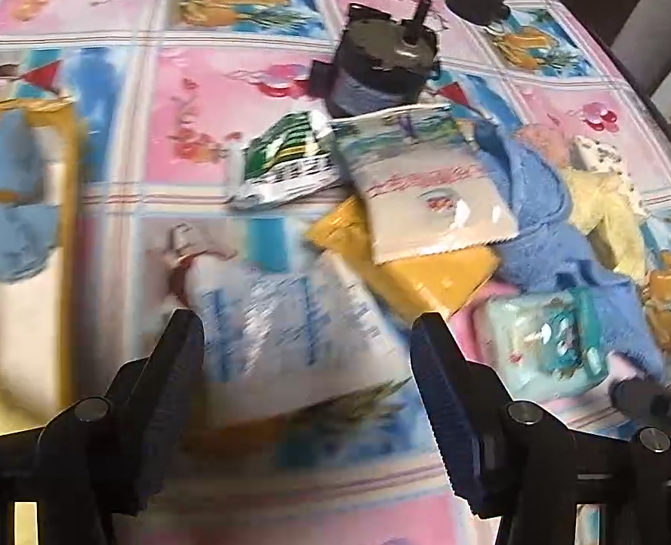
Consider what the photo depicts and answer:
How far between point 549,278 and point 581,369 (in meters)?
0.052

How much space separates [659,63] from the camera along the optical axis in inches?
48.09

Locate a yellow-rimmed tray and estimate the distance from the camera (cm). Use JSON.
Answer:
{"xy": [69, 186], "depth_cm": 16.5}

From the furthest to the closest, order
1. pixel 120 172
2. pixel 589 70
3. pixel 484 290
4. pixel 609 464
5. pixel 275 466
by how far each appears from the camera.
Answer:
1. pixel 589 70
2. pixel 484 290
3. pixel 120 172
4. pixel 275 466
5. pixel 609 464

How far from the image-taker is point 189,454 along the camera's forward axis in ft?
0.554

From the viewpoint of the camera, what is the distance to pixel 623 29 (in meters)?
1.331

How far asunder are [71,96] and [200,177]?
0.350 feet

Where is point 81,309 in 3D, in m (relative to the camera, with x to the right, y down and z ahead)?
(-0.111, 0.019, 0.183)

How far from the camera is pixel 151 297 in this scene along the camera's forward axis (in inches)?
7.73

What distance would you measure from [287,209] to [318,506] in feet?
0.478

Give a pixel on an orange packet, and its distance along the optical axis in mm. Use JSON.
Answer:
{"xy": [417, 268], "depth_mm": 197}

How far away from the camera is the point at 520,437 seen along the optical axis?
2.93 inches

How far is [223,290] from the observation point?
0.177 m

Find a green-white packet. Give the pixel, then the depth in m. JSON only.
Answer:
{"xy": [288, 164], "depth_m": 0.228}

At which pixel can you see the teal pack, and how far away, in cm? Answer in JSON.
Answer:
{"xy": [546, 340], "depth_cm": 21.6}

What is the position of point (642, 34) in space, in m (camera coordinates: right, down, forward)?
(1.153, -0.816, 1.265)

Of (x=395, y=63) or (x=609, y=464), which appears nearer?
(x=609, y=464)

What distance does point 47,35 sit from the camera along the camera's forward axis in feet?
0.847

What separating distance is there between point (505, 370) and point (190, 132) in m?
0.210

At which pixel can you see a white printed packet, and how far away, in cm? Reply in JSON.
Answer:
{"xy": [288, 330], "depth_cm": 17.9}

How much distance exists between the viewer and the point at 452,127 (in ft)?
0.749

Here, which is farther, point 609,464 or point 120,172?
point 120,172

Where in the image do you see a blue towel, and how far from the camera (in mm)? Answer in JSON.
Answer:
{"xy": [8, 209], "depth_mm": 163}
